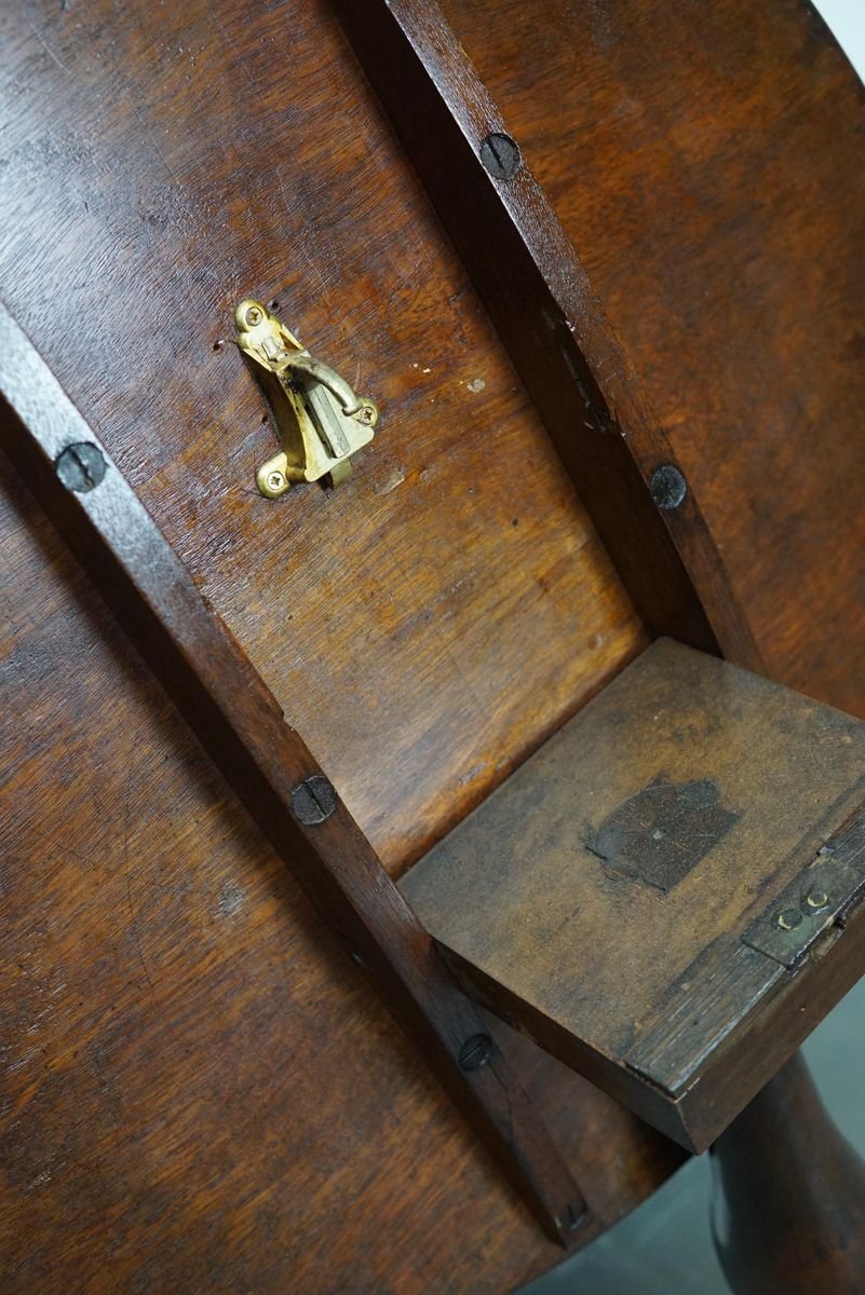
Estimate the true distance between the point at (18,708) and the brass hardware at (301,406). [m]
0.140

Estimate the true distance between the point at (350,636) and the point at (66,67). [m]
0.218

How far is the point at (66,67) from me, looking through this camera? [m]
0.681

